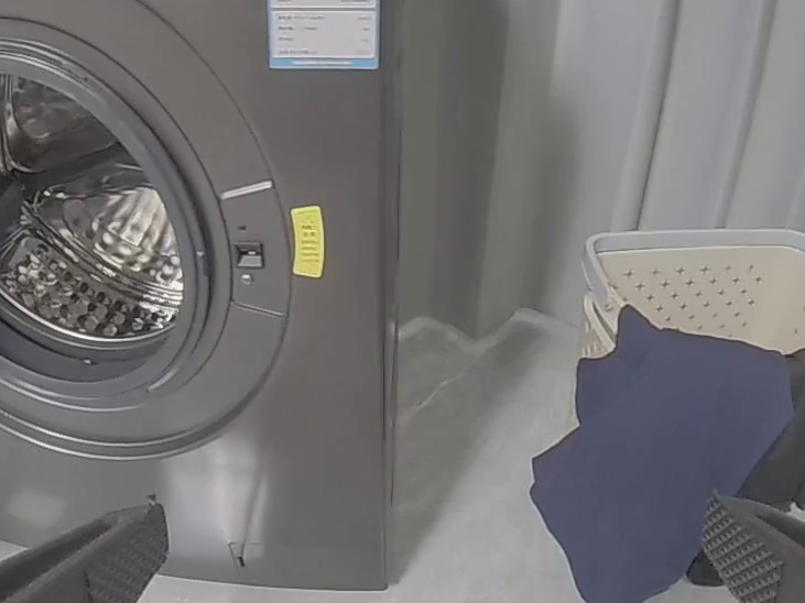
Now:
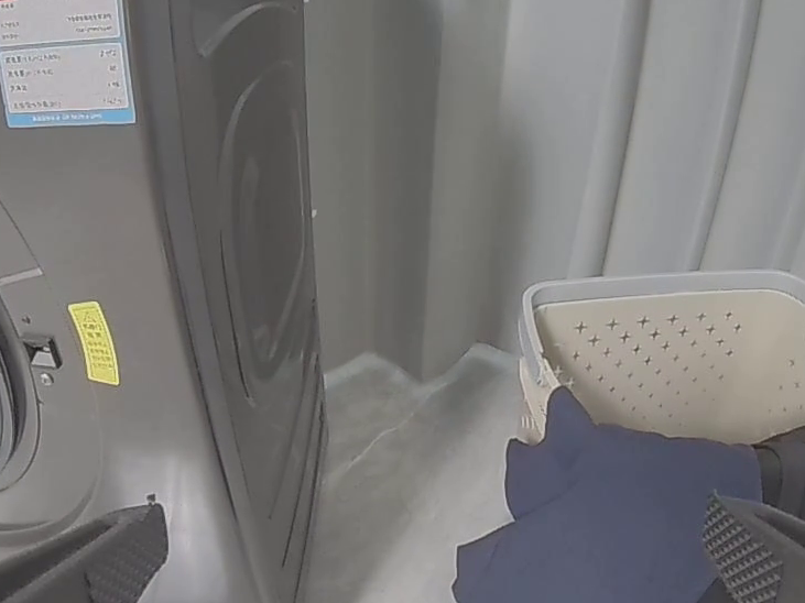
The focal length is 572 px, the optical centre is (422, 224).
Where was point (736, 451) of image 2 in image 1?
[770, 356]
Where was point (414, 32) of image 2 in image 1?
[483, 24]
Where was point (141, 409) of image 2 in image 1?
[328, 304]
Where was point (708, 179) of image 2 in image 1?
[730, 157]
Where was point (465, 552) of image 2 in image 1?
[540, 461]
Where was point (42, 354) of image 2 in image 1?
[249, 257]
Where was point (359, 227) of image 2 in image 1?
[423, 197]
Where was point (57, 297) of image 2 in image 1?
[281, 205]
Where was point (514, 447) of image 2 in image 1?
[584, 363]
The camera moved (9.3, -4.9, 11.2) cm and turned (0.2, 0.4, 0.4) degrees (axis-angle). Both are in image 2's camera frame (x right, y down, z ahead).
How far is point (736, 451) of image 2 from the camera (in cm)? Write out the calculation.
Match in image 1: (770, 356)
Lens distortion: too large to triangulate
Estimated depth ≈ 38.7 cm
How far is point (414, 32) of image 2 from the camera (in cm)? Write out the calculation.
Match in image 1: (483, 24)
Lens distortion: small
With the camera's turn undone = (483, 24) rotated by (-0.2, -0.4, -0.4) degrees = (478, 26)
Shift in x = 478 − 414 = 64 px
Pixels from centre = 478 − 422 = 56 px
Depth = (focal length × move right − pixels from centre × move ahead) / shift = (572 × 9.3 − 56 × 11.2) / 64 = (5319.6 − 627.2) / 64 = 4692.4 / 64 = 73.3 cm
